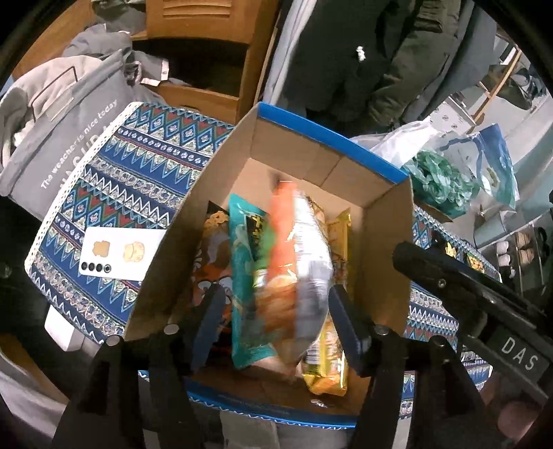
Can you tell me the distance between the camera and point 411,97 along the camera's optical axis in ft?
1.11

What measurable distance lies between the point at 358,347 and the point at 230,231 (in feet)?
0.49

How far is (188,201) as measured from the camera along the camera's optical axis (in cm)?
16.9

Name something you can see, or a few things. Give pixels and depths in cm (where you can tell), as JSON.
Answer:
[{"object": "white phone", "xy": [121, 255], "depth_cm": 23.4}, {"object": "orange-and-silver chip bag", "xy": [300, 262], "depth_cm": 16.7}, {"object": "teal packet", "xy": [246, 286], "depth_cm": 17.5}, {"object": "cardboard box", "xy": [221, 192]}, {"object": "yellow packet", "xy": [329, 366], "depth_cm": 17.1}, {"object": "patterned worktop", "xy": [114, 180], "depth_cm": 26.4}]

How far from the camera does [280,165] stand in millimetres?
321

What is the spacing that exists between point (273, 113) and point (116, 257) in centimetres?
28.5

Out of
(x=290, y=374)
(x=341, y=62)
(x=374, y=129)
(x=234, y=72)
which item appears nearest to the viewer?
(x=290, y=374)

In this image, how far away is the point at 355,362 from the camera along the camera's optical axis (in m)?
0.07

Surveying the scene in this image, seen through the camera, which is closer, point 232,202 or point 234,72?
point 232,202

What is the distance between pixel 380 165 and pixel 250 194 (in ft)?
0.61

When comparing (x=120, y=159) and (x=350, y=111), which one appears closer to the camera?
(x=120, y=159)

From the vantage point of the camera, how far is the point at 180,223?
16.8 cm

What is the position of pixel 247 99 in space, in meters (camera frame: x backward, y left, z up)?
(-0.616, 0.095, 0.453)

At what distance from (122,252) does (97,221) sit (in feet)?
0.25

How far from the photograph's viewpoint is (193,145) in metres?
0.32

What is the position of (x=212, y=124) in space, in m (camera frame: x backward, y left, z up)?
(-0.328, 0.112, 0.192)

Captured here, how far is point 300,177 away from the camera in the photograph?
329mm

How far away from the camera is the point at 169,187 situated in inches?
11.35
